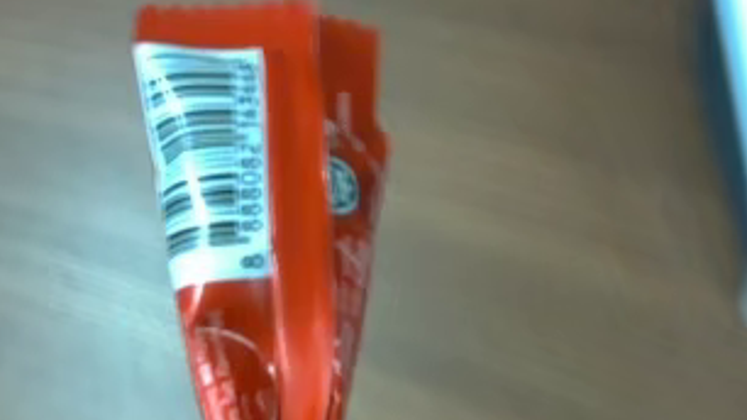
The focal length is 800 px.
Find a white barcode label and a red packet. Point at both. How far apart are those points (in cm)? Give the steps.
White barcode label: pixel (203, 86), depth ≈ 9.6 cm
Red packet: pixel (252, 69), depth ≈ 9.7 cm
Offset in the image plane ≈ 0.6 cm
Depth offset = 9.7 - 9.6 = 0.1 cm
Total distance = √(offset in the image plane² + depth offset²) = √(0.6² + 0.1²) = 0.6 cm
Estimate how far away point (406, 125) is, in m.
0.300
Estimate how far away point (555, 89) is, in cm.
28.5
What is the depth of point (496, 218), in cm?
27.9
